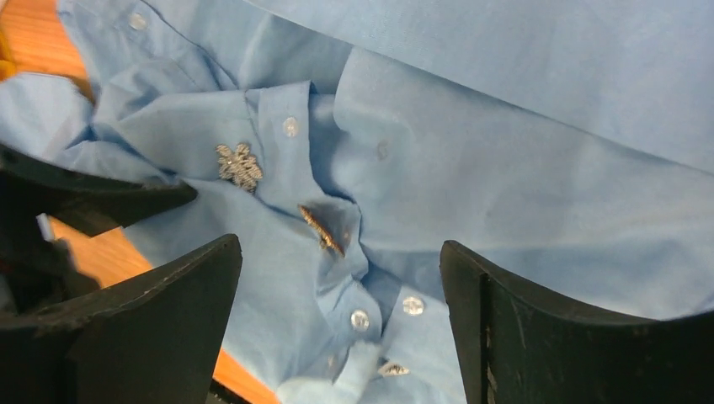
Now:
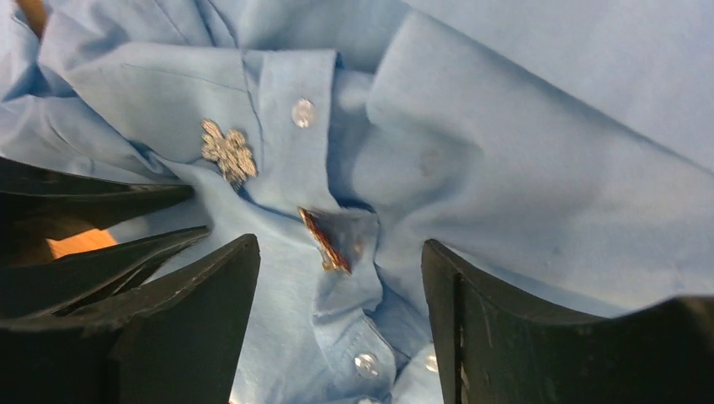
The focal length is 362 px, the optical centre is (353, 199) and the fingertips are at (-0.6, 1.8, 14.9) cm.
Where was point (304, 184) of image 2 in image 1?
[298, 182]
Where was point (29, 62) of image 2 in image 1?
[86, 122]
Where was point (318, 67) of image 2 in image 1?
[298, 93]
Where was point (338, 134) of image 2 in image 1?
[318, 139]
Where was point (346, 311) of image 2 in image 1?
[340, 281]
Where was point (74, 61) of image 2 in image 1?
[123, 114]
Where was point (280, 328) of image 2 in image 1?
[289, 311]
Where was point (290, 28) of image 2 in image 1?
[276, 72]
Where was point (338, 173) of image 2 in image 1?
[322, 170]
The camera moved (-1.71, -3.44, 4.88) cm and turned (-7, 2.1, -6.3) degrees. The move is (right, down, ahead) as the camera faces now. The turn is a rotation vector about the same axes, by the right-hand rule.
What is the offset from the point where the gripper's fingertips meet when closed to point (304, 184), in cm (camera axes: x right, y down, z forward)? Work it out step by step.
Match in image 1: (298, 182)
Lens distortion: small
Without the rotation = (298, 182) rotated by (7, -2.1, 6.3) degrees = (288, 130)
Parallax in y = 130 - 184 = -54 px
Pixels from centre = 130 - 199 = -69 px
Depth = (focal length * move down - pixels from centre * move ahead) / parallax = (362 * (-3.44) - (-69) * 4.88) / (-54) = (-1245.28 - (-336.72)) / (-54) = -908.56 / (-54) = 16.8 cm
Right of the camera = (x - centre x) * depth / focal length = (304 - 353) * 16.8 / 362 = -2.3 cm
Down from the camera = (y - centre y) * depth / focal length = (184 - 199) * 16.8 / 362 = -0.7 cm
Offset = (right, down, depth) - fingertips = (-2.3, -0.7, 16.8) - (-0.6, 1.8, 14.9) = (-1.7, -2.5, 1.9) cm
Between the fingers? no
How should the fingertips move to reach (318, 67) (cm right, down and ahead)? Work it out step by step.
Match in image 1: (298, 93)
Lens distortion: small
Without the rotation = (298, 93) rotated by (7, -2.1, 6.3) degrees = (297, 36)
Parallax in y = 36 - 67 = -31 px
Pixels from centre = 36 - 199 = -163 px
Depth = (focal length * move down - pixels from centre * move ahead) / parallax = (362 * (-3.44) - (-163) * 4.88) / (-31) = (-1245.28 - (-795.44)) / (-31) = -449.84 / (-31) = 14.5 cm
Right of the camera = (x - centre x) * depth / focal length = (318 - 353) * 14.5 / 362 = -1.4 cm
Down from the camera = (y - centre y) * depth / focal length = (67 - 199) * 14.5 / 362 = -5.3 cm
Offset = (right, down, depth) - fingertips = (-1.4, -5.3, 14.5) - (-0.6, 1.8, 14.9) = (-0.8, -7.1, -0.4) cm
Between the fingers? no
